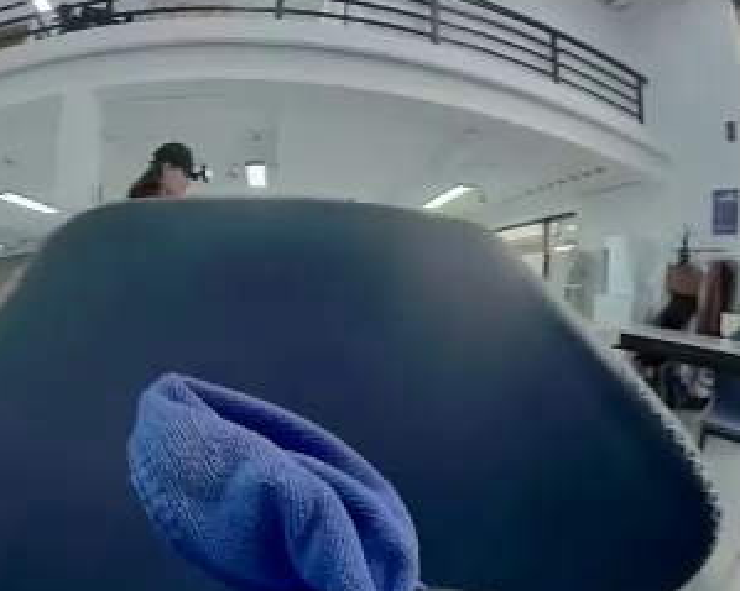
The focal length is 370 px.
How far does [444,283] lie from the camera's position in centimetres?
20.0

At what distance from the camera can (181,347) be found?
147 mm

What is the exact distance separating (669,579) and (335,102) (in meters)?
3.419

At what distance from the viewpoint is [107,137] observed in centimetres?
358.5

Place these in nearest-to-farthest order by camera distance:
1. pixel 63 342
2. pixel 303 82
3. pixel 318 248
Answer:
pixel 63 342
pixel 318 248
pixel 303 82

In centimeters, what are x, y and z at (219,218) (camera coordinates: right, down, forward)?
(-7.4, -4.1, 18.8)

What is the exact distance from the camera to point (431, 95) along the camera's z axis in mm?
2961

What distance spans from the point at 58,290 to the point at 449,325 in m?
0.186

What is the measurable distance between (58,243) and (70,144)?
3.070 meters

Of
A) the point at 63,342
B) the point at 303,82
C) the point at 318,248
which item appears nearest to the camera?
the point at 63,342

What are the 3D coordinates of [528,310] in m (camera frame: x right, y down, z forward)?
(0.090, 0.005, 0.207)

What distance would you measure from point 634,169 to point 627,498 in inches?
184.83

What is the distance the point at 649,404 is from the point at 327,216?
0.209 metres

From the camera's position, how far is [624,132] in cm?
348.4

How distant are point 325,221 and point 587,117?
4.138 m

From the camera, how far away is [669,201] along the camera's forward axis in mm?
3683

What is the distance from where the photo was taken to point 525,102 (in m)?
3.203

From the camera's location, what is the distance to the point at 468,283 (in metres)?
0.205

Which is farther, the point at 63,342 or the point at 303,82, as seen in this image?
the point at 303,82

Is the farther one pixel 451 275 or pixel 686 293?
pixel 686 293

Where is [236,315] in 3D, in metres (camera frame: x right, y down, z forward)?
(-0.058, 0.007, 0.160)

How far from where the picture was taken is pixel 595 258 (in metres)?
4.238
